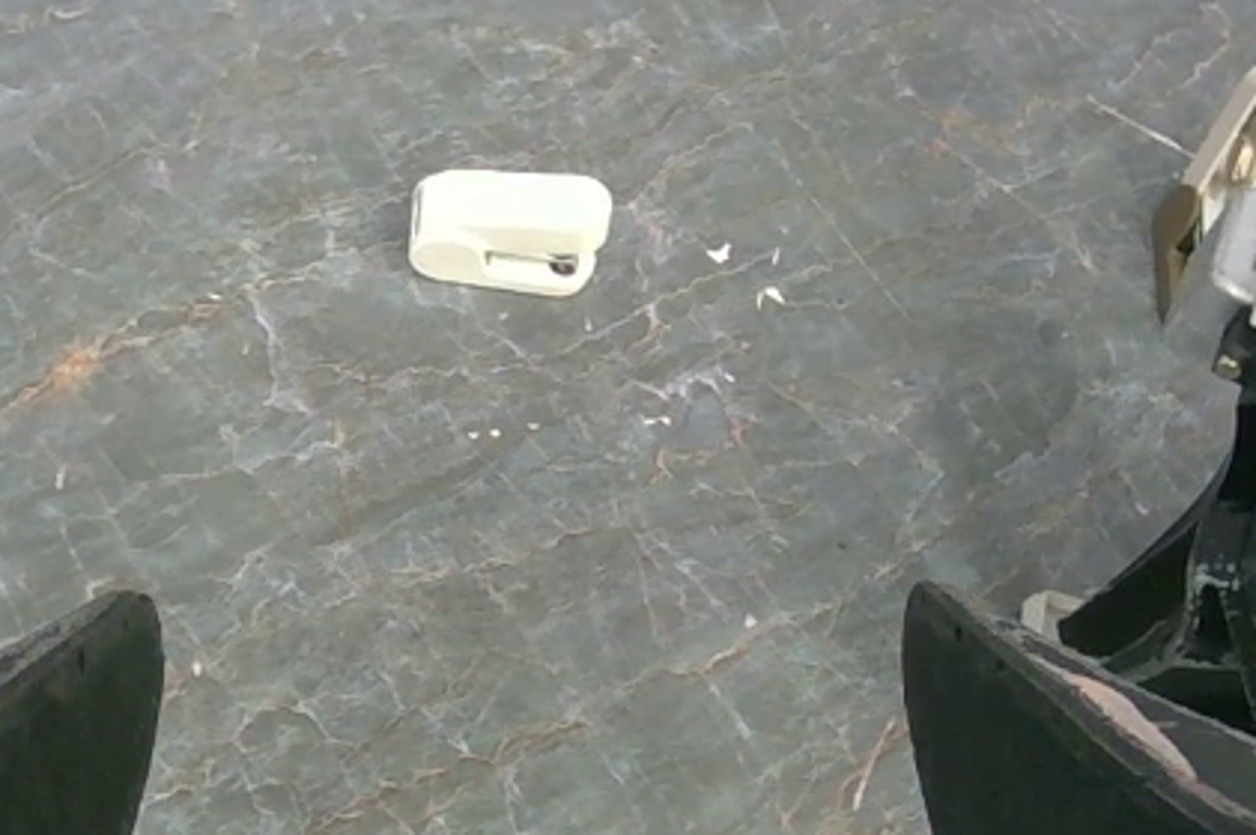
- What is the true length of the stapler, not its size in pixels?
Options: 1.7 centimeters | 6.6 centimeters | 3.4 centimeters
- 6.6 centimeters
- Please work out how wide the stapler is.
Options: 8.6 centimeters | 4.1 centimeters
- 4.1 centimeters
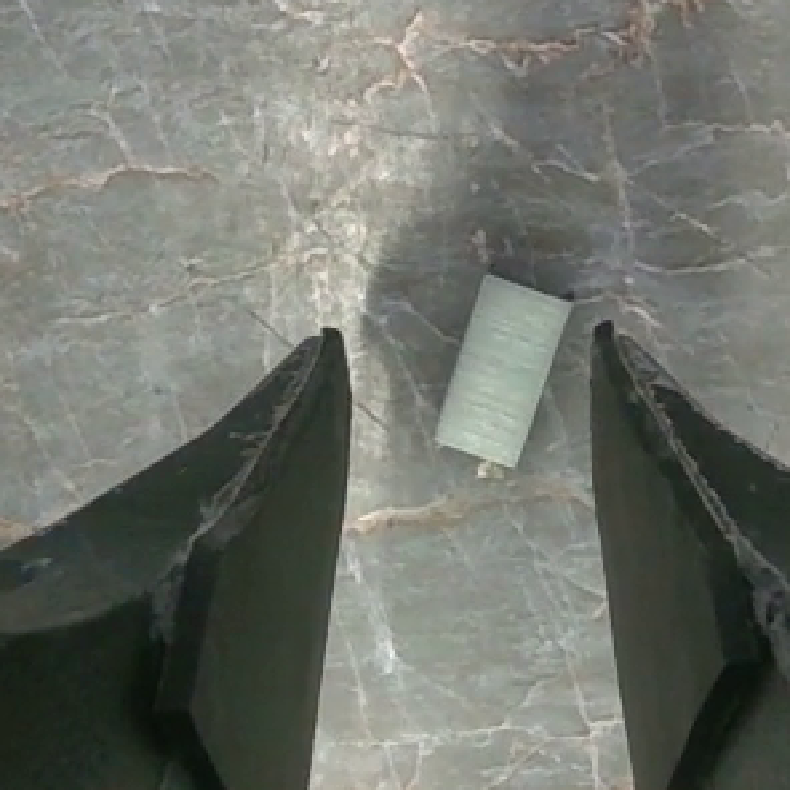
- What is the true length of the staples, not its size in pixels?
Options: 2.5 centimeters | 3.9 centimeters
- 2.5 centimeters
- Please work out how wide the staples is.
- 1.3 centimeters
